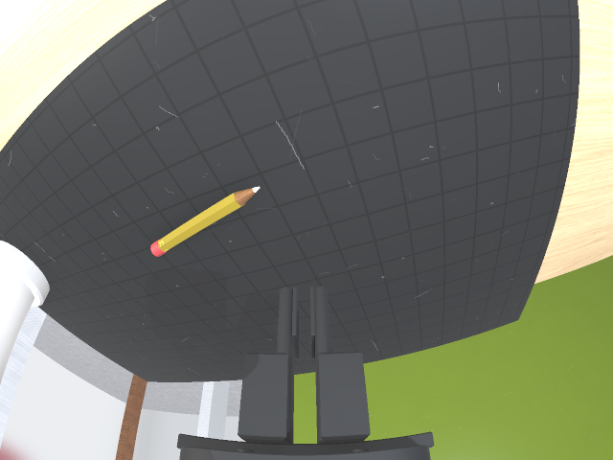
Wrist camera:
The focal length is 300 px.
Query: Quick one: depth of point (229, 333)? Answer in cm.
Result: That's 28.5 centimeters.
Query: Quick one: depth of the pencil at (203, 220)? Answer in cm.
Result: That's 17.3 centimeters.
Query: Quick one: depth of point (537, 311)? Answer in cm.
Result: That's 52.8 centimeters.
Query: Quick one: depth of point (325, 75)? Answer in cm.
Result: That's 12.7 centimeters.
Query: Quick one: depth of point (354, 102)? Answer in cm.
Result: That's 13.6 centimeters.
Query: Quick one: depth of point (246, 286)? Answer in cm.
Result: That's 23.1 centimeters.
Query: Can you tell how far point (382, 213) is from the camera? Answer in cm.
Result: I'd say 18.4 centimeters.
